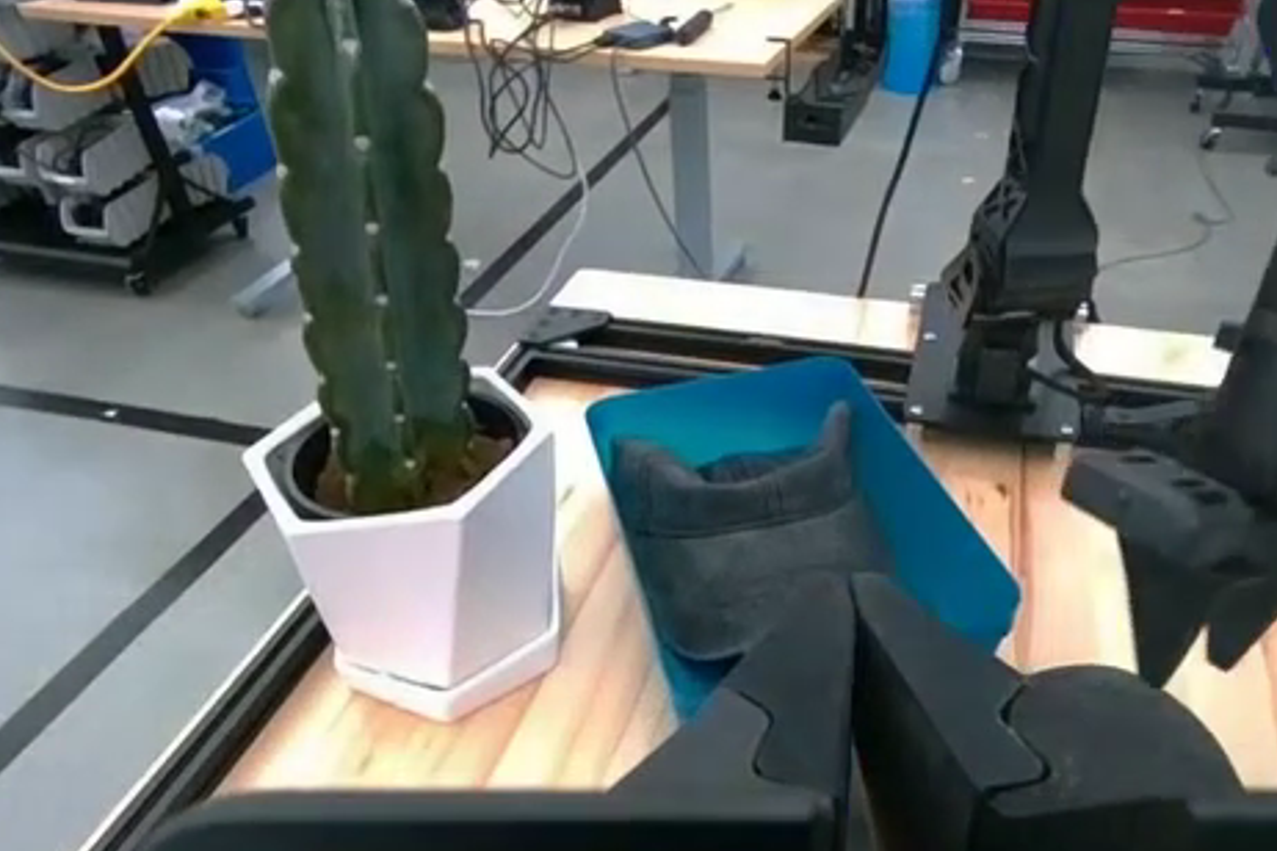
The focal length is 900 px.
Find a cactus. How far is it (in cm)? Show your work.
Pixel: (355, 109)
Endpoints: (292, 242), (447, 218)
Apparent size = √((447 - 292)² + (242 - 218)²) = 157 px
Real size ≈ 6.0 cm
Distance from the camera = focal length · real size / apparent size = 900 · 6.0 / 157 = 34.4 cm
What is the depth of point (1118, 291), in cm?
275.0
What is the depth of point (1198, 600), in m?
0.344
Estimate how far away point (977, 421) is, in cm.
65.9
